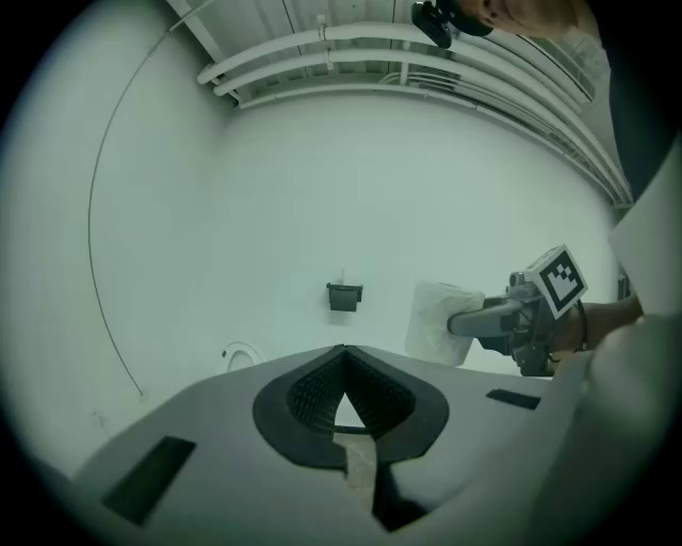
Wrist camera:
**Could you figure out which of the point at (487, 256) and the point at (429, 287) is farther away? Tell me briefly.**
The point at (487, 256), by depth.

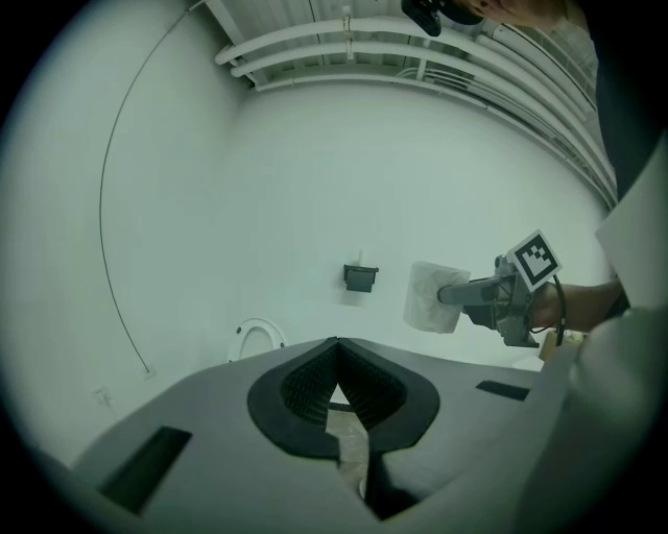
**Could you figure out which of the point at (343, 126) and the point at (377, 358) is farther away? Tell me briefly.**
The point at (343, 126), by depth.

